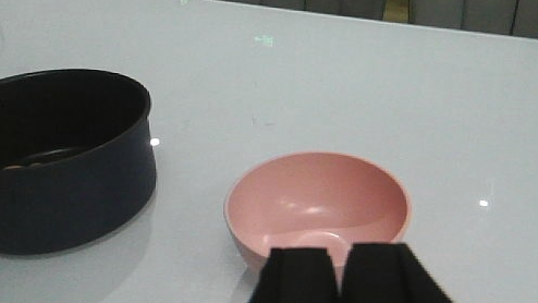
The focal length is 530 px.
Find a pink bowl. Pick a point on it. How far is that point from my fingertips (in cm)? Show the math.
Where the fingertips would meet: at (341, 285), depth ≈ 11.7 cm
Pink bowl: at (314, 200), depth ≈ 44.6 cm
Ahead = object depth − fingertip depth = 44.6 − 11.7 = 32.9 cm
Right of the fingertips ≈ -1.4 cm
Down from the fingertips ≈ 1.9 cm
Total distance = √(ahead² + right² + down²) = √(32.9² + (-1.4)² + 1.9²) = 33.0 cm
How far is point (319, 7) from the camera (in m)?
1.348
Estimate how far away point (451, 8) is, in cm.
118.7
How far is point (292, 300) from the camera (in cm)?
9.1
